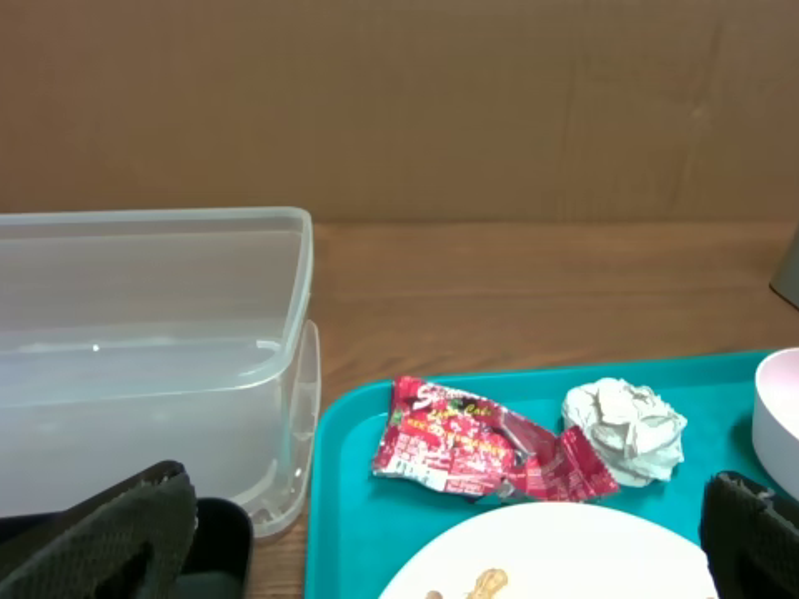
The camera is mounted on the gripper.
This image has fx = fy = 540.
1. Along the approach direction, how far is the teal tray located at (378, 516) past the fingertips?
133 mm.
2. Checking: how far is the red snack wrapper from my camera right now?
304 mm.
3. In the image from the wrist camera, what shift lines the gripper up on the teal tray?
37 mm left, then 153 mm down.
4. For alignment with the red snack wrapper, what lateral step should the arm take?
6 mm right.
